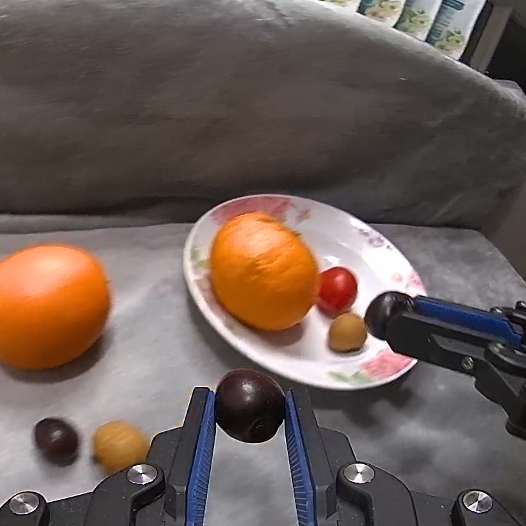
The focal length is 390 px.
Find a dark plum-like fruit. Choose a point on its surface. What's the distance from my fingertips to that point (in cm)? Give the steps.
Where the fingertips would meet: pixel (249, 400), depth ≈ 13.1 cm
Dark plum-like fruit: pixel (249, 406), depth ≈ 11.1 cm
Ahead = object depth - fingertip depth = 11.1 - 13.1 = -2.0 cm
Right of the fingertips ≈ 0.0 cm
Down from the fingertips ≈ -0.3 cm
Distance = √(ahead² + right² + down²) = √((-2.0)² + 0.0² + (-0.3)²) = 2.0 cm
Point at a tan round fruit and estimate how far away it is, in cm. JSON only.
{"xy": [119, 444], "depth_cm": 15.9}
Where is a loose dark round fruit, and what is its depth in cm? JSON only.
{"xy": [56, 439], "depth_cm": 15.7}
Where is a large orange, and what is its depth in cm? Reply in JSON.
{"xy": [42, 305], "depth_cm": 16.5}
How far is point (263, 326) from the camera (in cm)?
22.6
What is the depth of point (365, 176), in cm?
34.7
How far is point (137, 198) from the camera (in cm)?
28.6
